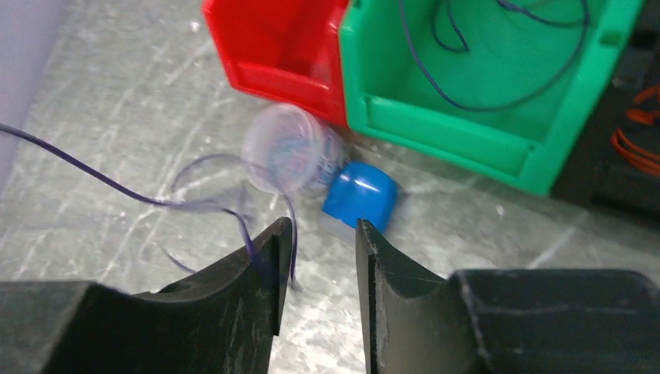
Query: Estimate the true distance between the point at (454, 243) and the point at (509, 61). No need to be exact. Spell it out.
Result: Twelve centimetres.
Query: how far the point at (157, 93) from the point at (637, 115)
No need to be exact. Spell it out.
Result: Forty-two centimetres.
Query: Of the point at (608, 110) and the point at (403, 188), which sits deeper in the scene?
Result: The point at (403, 188).
